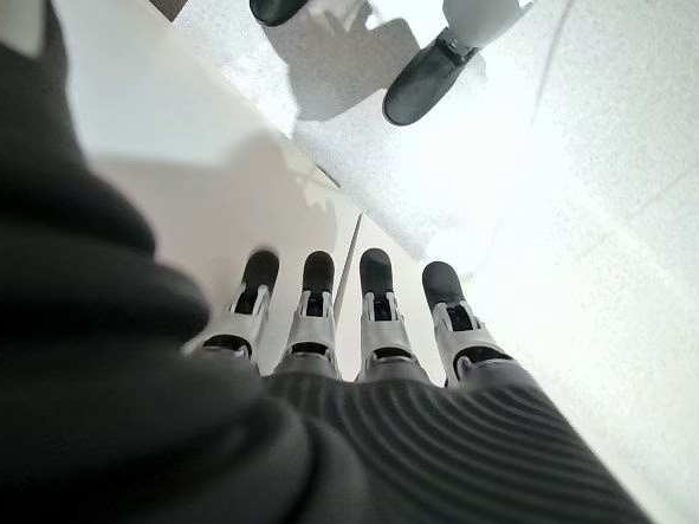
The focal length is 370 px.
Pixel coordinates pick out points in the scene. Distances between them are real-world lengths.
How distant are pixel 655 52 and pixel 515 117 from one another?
186 millimetres

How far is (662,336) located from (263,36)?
2.452 feet

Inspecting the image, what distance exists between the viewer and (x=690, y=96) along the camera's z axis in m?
0.548

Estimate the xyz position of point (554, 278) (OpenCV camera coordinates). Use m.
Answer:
(0.307, 0.023, 0.610)

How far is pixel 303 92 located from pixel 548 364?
0.566 metres

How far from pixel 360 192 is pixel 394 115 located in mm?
119

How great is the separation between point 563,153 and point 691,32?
20.6 cm

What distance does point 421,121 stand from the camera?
0.553 m

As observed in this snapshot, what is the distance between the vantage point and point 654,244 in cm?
60.0

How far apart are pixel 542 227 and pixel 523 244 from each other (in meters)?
0.035

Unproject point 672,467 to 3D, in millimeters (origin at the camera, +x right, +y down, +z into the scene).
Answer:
(516, 330, 686)

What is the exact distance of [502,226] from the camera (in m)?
0.589

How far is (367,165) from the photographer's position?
565 millimetres

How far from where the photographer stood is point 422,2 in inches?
20.14

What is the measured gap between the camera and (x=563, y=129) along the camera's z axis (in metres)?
0.557

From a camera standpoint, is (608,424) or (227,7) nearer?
(227,7)

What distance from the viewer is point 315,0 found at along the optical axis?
0.512 meters

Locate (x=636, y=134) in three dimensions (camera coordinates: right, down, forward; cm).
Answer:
(39.4, -17.9, 56.0)

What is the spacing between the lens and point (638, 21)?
523 mm
